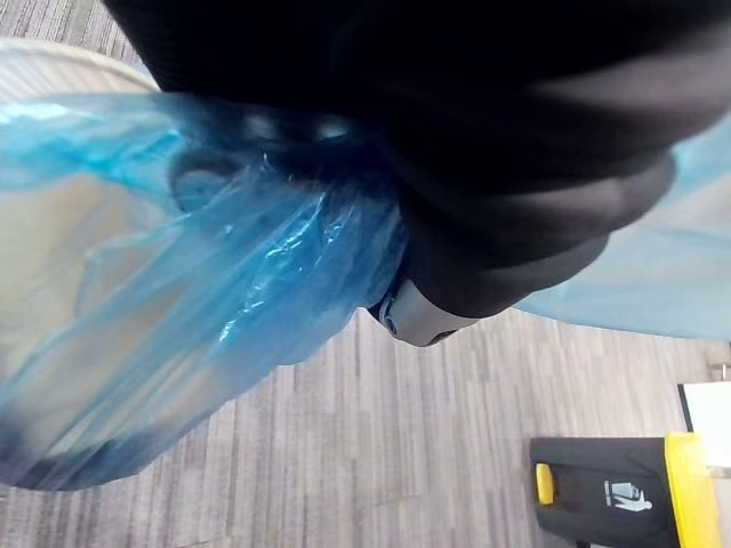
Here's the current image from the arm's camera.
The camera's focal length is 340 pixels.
distance from camera to the spot at (479, 478): 1062 mm
distance from camera to the bag at pixel (206, 297): 104 mm
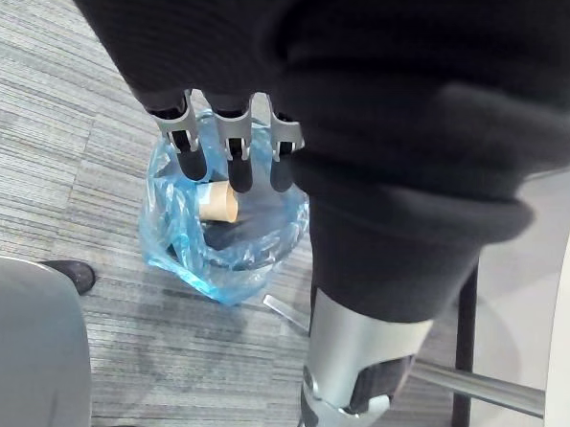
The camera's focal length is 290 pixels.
distance from camera to the spot at (202, 310): 577 mm
distance from camera to the cup at pixel (216, 201): 479 mm
